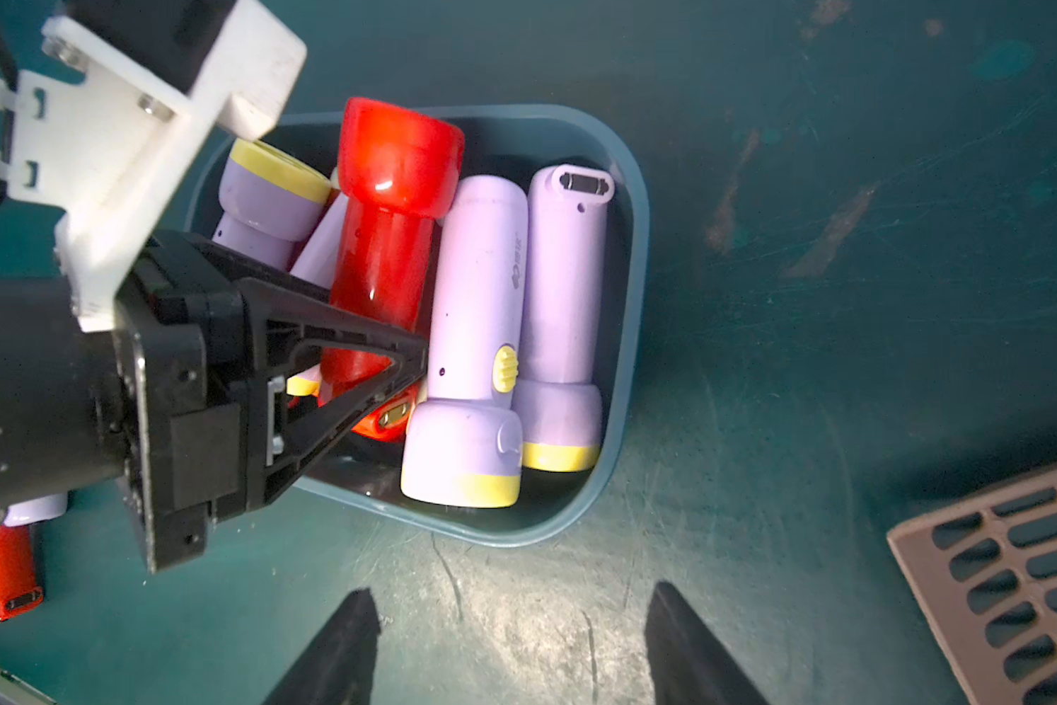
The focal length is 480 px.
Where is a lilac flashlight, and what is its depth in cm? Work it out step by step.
Location: (462, 449)
Edge pixels: (459, 505), (479, 175)
Span in the image = √((479 - 459)² + (505 - 175)²) = 331 px
Physical span ≈ 11.9 cm
Distance = focal length × physical span / span in the image = 480 × 11.9 / 331 = 17.3 cm
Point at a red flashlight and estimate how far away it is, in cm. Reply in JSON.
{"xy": [400, 151], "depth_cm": 17.5}
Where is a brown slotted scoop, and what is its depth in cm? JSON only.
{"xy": [1042, 567], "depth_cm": 17.0}
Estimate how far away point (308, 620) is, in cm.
28.2
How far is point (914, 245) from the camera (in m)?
0.200
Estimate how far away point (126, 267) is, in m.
0.125
